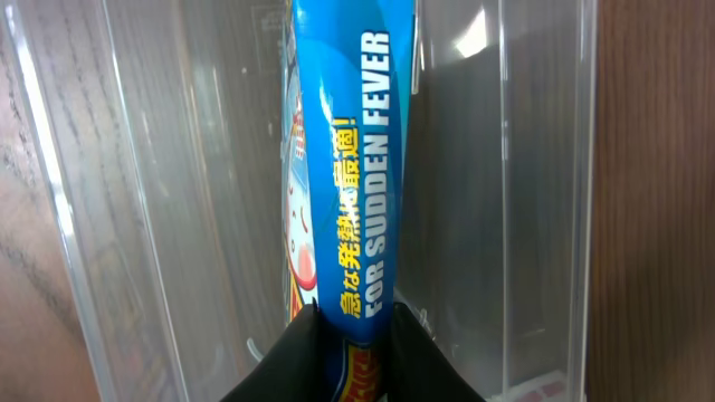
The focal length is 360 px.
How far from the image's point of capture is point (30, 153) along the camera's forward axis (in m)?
0.165

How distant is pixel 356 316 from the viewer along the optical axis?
6.9 cm

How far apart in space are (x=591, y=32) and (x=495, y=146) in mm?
82

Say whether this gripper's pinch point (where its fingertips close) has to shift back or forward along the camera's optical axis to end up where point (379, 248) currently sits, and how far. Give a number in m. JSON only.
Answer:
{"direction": "back", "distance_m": 0.027}

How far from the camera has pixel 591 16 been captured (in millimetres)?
196

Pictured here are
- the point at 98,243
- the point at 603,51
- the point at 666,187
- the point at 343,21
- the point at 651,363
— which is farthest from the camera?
the point at 651,363

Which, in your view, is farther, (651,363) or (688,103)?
(651,363)

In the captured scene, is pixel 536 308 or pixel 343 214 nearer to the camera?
pixel 343 214

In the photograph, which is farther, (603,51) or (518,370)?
(518,370)

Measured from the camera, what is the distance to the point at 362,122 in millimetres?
63

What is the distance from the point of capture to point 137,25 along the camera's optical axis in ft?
0.535

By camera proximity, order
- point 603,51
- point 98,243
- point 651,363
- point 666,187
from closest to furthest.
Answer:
point 98,243 → point 603,51 → point 666,187 → point 651,363

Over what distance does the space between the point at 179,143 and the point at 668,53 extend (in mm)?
274

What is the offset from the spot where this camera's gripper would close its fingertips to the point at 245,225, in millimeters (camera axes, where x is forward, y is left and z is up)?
(91, 56, 22)

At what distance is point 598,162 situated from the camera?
0.213 m

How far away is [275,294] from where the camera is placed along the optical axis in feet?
0.640

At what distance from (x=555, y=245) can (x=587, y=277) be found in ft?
0.109

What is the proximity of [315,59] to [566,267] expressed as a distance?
22.1 centimetres

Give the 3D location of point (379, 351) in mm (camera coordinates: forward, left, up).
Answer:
(72, -5, -30)

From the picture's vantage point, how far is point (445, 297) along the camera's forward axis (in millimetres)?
212

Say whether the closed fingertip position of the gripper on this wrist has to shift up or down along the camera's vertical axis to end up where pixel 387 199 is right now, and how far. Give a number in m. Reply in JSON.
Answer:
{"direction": "up", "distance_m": 0.035}

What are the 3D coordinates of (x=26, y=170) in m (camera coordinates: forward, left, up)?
(0.166, 0.152, 0.013)

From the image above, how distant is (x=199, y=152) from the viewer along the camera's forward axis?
177 millimetres

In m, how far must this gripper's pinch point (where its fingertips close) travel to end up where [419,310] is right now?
0.126

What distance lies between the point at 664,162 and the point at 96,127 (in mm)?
315

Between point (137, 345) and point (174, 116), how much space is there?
0.121 metres

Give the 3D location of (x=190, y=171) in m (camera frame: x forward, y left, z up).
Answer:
(0.178, 0.081, 0.014)
